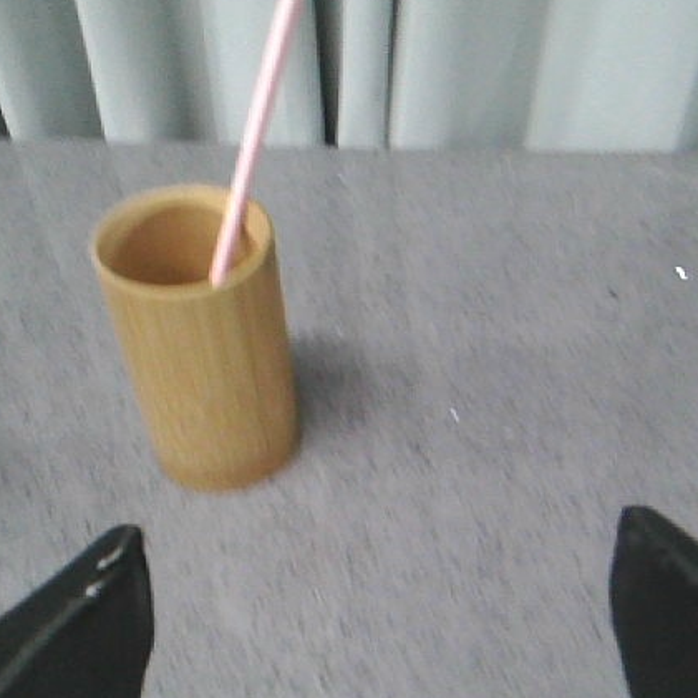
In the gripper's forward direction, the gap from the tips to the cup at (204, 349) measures 224 mm.
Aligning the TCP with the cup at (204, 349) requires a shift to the left.
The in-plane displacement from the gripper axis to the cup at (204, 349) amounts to 76 mm left and 48 mm down.
